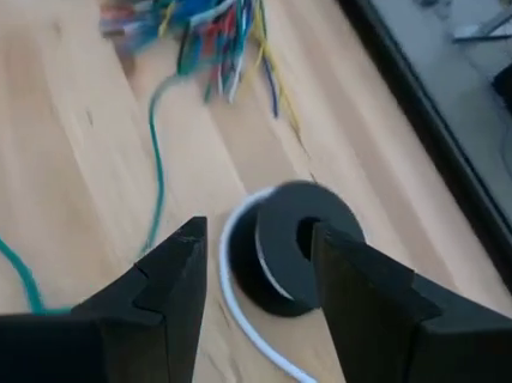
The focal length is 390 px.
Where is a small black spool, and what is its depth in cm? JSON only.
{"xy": [270, 241], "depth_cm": 18.8}
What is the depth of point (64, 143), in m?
0.201
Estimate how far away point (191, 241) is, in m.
0.088
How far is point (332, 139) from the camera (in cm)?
28.4
